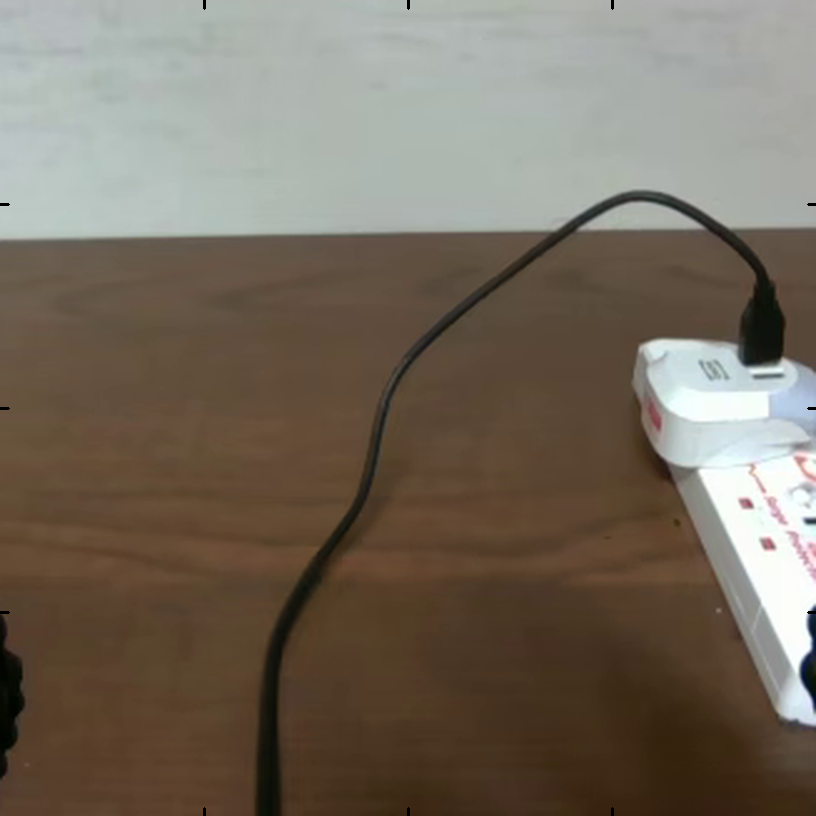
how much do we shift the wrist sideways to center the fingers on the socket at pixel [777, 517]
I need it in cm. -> right: 14.2 centimetres
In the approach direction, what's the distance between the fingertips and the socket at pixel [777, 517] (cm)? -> approximately 17.9 centimetres
